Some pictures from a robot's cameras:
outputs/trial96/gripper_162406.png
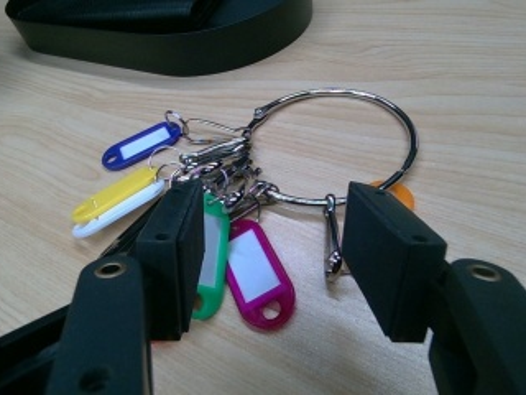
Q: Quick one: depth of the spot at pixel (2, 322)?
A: It's about 14.2 cm away.
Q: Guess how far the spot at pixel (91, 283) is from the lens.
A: The depth is 6.4 cm.
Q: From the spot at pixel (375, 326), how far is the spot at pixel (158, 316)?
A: 8.0 cm
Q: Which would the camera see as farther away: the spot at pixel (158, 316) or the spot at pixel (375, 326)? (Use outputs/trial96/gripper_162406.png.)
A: The farther one is the spot at pixel (375, 326).
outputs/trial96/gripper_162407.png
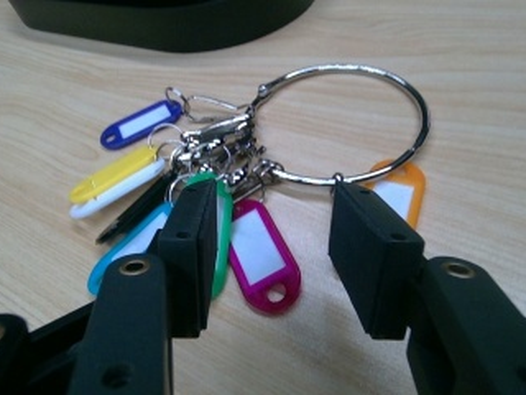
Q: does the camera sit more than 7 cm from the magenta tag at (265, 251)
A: Yes
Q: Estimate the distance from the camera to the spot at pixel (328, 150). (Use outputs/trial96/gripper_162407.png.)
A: The spot at pixel (328, 150) sits about 16.5 cm away.
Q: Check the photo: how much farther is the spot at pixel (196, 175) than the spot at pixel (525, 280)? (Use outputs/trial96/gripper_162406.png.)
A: 3.0 cm behind.
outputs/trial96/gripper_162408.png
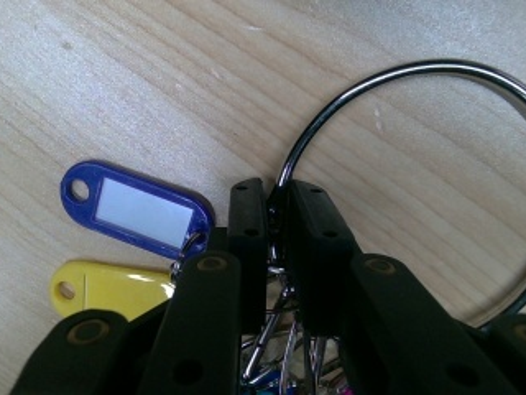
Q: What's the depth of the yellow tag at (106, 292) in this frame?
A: That's 11.5 cm.
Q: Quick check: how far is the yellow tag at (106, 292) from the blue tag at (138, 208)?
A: Estimated: 3.2 cm.
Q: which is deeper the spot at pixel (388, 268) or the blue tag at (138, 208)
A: That's the blue tag at (138, 208).
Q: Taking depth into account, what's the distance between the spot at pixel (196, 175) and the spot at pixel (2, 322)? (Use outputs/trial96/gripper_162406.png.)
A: It's about 10.1 cm.
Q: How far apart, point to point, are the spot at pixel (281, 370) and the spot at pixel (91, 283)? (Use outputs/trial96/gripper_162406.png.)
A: 7.8 cm
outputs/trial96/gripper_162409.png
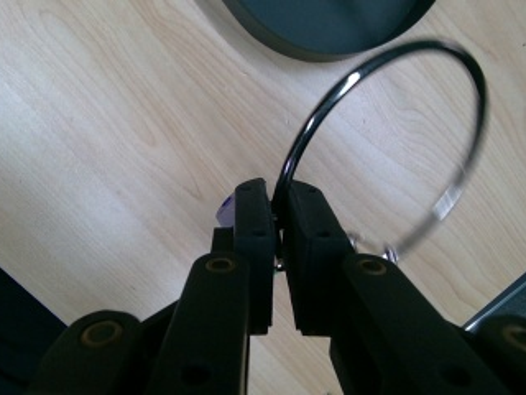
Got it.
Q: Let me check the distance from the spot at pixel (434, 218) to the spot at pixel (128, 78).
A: Estimated: 24.8 cm.
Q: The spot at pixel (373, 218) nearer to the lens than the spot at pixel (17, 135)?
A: No
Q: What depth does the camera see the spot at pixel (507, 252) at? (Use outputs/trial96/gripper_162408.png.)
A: Looks like 11.3 cm.
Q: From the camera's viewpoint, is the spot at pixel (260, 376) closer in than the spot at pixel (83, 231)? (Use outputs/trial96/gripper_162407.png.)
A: Yes
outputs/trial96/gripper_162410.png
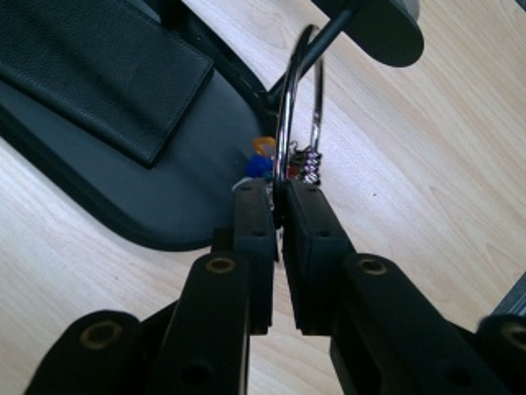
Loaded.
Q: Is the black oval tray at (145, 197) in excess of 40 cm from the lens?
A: No
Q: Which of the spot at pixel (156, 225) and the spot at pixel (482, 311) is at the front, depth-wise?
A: The spot at pixel (156, 225), by the look of it.
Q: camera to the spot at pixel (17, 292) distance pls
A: Its depth is about 26.6 cm.
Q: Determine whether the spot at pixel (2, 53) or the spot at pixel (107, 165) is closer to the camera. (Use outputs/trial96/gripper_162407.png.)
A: The spot at pixel (107, 165), by the look of it.
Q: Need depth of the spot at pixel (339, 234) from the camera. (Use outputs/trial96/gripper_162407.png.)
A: Roughly 9.8 cm from the viewpoint.
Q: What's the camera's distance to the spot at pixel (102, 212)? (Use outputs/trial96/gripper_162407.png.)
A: That's 16.0 cm.
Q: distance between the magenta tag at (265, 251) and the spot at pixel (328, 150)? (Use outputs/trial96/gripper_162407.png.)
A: Straight line: 5.9 cm.
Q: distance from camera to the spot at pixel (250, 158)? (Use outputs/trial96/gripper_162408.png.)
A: The camera is 10.4 cm from the spot at pixel (250, 158).
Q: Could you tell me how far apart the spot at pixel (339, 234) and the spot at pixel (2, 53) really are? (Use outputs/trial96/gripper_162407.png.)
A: roughly 32.2 cm
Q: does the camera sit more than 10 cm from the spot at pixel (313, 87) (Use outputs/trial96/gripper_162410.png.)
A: Yes
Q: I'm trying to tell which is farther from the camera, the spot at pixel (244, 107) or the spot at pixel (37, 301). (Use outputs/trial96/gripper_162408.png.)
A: The spot at pixel (37, 301), I'd say.
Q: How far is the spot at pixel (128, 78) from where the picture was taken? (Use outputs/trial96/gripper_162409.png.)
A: That's 22.7 cm.
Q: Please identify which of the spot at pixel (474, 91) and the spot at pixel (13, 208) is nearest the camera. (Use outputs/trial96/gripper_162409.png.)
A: The spot at pixel (13, 208), by the look of it.
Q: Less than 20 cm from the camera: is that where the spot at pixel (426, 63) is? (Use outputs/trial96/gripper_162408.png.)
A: Yes
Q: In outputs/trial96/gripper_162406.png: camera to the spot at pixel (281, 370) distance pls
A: The camera is 11.9 cm from the spot at pixel (281, 370).
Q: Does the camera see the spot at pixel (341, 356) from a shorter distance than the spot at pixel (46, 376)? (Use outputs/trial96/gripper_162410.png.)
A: No
